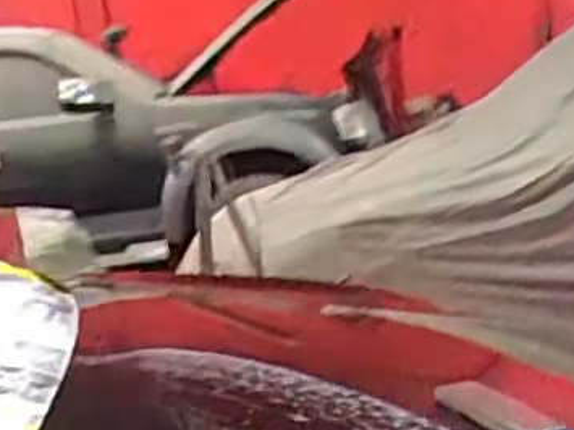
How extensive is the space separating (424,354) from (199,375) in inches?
31.96

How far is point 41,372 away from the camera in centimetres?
93.1

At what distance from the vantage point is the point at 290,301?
1611mm

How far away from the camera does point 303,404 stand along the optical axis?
798 mm

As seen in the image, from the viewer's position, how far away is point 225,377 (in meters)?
0.912

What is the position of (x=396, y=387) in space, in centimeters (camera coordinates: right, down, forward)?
(19.8, 31.1, 169.2)

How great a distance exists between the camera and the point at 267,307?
5.190 ft

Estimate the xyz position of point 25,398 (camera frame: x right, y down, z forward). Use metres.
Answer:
(-0.230, 0.163, 0.846)

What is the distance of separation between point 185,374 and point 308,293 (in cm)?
69.6

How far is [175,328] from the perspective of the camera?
1.610 meters

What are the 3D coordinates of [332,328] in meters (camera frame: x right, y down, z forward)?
(0.080, 0.199, 1.645)

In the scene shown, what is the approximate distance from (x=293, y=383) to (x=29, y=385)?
9.57 inches

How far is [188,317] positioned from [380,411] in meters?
0.858

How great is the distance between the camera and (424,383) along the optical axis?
1695mm

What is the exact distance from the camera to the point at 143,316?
5.336 ft

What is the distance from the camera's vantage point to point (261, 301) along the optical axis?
1594 mm
